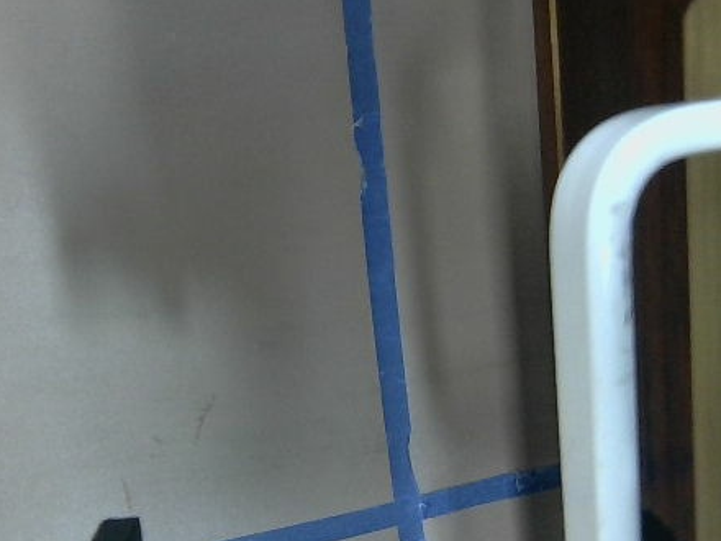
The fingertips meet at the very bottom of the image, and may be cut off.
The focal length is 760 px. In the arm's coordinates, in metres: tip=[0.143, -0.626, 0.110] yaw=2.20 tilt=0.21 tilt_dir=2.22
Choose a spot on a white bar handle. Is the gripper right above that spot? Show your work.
White bar handle: at (607, 172)
Going straight down, the gripper lands at: (283, 387)
Error right in the picture ~ 0.039 m
Error up in the picture ~ 0.073 m
Picture right, in the arm's axes = (cos(yaw), sin(yaw)) = (cos(2.20), sin(2.20)) = (-0.589, 0.808)
Picture up, in the arm's axes = (-sin(yaw), cos(yaw)) = (-0.808, -0.589)
Move = error right * picture right + error up * picture up = 0.039 * (-0.589, 0.808) + 0.073 * (-0.808, -0.589) = (-0.082, -0.011) m
Target = tip + move = (0.143, -0.626) + (-0.082, -0.011) = (0.061, -0.637) m
Distance to move = sqrt((-0.082)**2 + (-0.011)**2) = 0.083 m
Lined up (within 0.02 m)? 0.083 >= 0.02, so no
